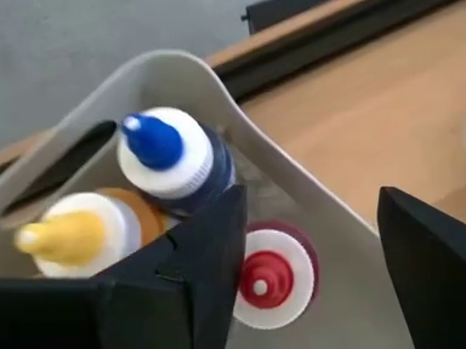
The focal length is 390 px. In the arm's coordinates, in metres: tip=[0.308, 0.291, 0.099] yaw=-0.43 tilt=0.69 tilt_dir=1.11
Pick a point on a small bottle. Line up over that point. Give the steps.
Small bottle: pixel (176, 165)
Going straight down, the gripper lands at: (292, 235)
Gap right in the image: about -0.040 m
Gap up in the image: about 0.013 m
Image right, in the arm's axes = (cos(yaw), sin(yaw)) = (cos(-0.43), sin(-0.43)) = (0.909, -0.417)
Image up, in the arm's axes = (-sin(yaw), cos(yaw)) = (0.417, 0.909)
Move = gap right * image right + gap up * image up = -0.040 * (0.909, -0.417) + 0.013 * (0.417, 0.909) = (-0.031, 0.028) m
New position = tip + move = (0.308, 0.291) + (-0.031, 0.028) = (0.277, 0.319) m
Distance to move = sqrt((-0.031)^2 + 0.028^2) = 0.042 m
Lined up to begin with (within 0.02 m)? 0.042 >= 0.02, so no
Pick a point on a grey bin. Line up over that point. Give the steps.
Grey bin: pixel (351, 319)
Going straight down, the gripper lands at: (292, 235)
Gap right in the image: about 0.029 m
Gap up in the image: about -0.041 m
Image right, in the arm's axes = (cos(yaw), sin(yaw)) = (cos(-0.43), sin(-0.43)) = (0.909, -0.417)
Image up, in the arm's axes = (-sin(yaw), cos(yaw)) = (0.417, 0.909)
Move = gap right * image right + gap up * image up = 0.029 * (0.909, -0.417) + (-0.041) * (0.417, 0.909) = (0.009, -0.049) m
New position = tip + move = (0.308, 0.291) + (0.009, -0.049) = (0.317, 0.242) m
Distance to move = sqrt(0.009^2 + (-0.049)^2) = 0.050 m
Lined up to begin with (within 0.02 m)? 0.050 >= 0.02, so no
